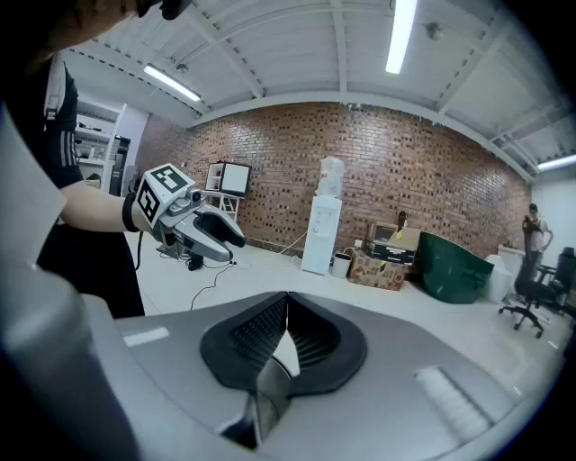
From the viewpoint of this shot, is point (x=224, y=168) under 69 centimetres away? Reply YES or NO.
NO
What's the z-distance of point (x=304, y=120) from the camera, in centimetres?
173.7 centimetres
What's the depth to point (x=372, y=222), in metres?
1.478 metres
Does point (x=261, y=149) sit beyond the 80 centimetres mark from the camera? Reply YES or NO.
YES
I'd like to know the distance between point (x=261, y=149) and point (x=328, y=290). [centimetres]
212.0 centimetres
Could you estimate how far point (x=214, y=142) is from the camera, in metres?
2.264 metres
